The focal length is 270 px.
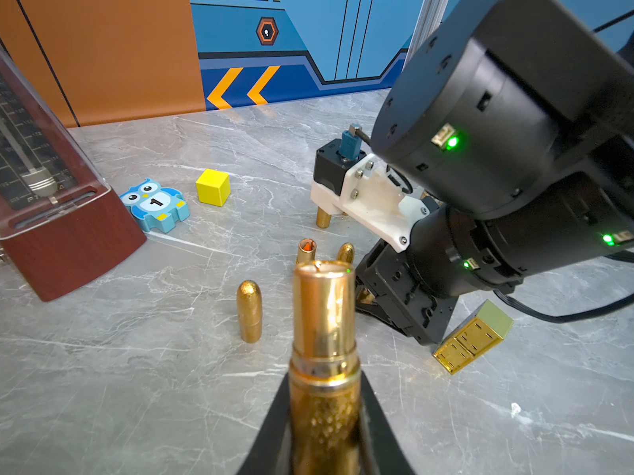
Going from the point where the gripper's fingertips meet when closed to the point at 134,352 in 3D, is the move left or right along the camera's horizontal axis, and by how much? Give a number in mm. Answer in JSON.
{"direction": "left", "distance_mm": 151}

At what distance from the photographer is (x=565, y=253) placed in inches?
4.76

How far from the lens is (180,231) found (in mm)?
308

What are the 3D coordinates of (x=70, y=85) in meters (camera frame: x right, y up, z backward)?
(-0.371, 0.215, -0.410)

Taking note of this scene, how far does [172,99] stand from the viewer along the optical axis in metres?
0.493

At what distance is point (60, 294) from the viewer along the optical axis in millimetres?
241

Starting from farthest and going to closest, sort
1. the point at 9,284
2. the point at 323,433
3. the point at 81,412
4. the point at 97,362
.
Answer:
the point at 9,284 → the point at 97,362 → the point at 81,412 → the point at 323,433

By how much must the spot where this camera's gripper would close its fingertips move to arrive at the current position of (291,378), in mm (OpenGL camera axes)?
(-10, 15, 27)

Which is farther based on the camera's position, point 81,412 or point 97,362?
point 97,362

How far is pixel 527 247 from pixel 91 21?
1.883 feet

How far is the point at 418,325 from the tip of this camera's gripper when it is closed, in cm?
10.0

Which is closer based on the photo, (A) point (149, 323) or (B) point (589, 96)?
(B) point (589, 96)

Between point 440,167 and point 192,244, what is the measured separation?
272mm

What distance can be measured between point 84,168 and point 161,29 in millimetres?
329

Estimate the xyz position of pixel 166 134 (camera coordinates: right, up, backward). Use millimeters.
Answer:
(-238, 153, -429)

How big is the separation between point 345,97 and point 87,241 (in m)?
0.576

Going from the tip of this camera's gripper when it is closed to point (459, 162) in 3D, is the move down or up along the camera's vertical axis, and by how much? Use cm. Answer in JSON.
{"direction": "up", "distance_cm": 7.5}

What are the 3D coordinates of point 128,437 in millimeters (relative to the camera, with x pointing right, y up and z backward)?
(-128, -128, -189)

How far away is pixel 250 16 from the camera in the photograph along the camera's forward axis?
1.580 ft

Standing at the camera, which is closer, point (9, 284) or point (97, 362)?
point (97, 362)

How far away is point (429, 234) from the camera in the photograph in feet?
0.569

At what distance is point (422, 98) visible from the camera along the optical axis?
0.096 metres

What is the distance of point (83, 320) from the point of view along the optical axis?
0.234m

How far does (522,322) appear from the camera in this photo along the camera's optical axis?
0.955 ft

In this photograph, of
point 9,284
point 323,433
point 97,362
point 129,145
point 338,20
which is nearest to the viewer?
point 323,433

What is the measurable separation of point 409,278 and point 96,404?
0.238 metres

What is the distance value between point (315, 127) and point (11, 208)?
425 millimetres
